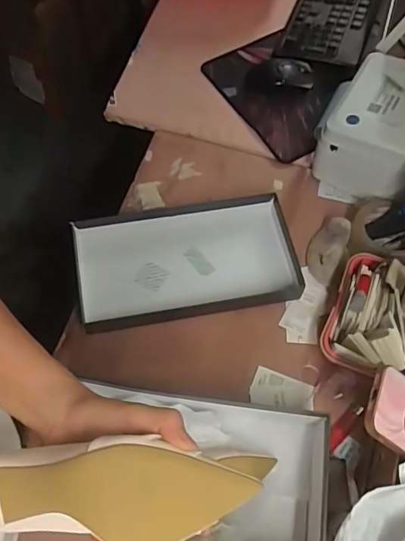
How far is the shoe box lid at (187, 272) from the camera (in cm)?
70.8
